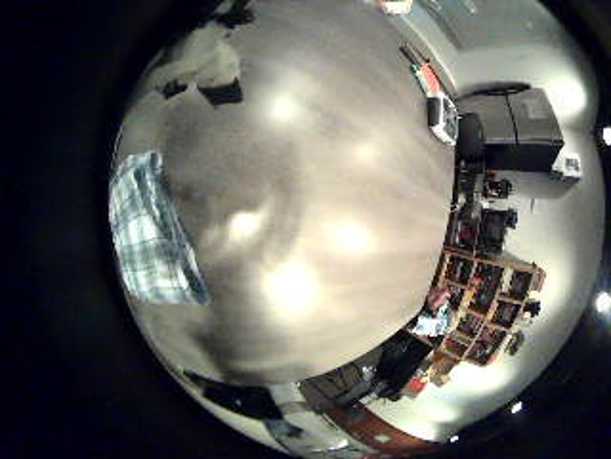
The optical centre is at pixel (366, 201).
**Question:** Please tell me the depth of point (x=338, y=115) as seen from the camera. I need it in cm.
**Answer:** Approximately 21.1 cm.

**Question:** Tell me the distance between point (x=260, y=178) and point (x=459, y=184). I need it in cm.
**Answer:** Estimated: 219.2 cm.

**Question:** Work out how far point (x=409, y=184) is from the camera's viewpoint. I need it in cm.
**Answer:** I'd estimate 34.5 cm.

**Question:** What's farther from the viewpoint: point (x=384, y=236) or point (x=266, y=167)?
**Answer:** I think point (x=384, y=236).

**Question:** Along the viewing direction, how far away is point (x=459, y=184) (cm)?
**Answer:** Point (x=459, y=184) sits about 179.2 cm away.

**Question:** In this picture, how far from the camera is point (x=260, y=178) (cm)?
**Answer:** 15.1 cm, roughly.

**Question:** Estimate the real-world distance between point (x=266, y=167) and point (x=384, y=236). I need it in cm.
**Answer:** About 25.0 cm apart.

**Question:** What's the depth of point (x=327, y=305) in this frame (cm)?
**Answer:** That's 22.2 cm.

